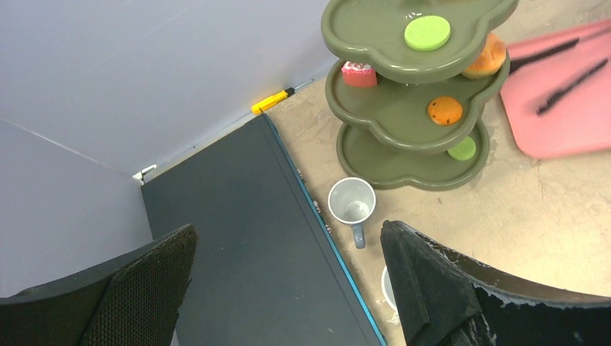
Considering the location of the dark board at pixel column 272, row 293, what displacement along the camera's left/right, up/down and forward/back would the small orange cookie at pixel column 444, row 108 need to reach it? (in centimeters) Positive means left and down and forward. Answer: [22.9, 26.6, 7.7]
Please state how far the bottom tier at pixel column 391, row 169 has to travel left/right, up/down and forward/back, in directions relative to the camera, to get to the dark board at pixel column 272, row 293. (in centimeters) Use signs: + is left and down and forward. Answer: [19.7, 19.2, -5.8]
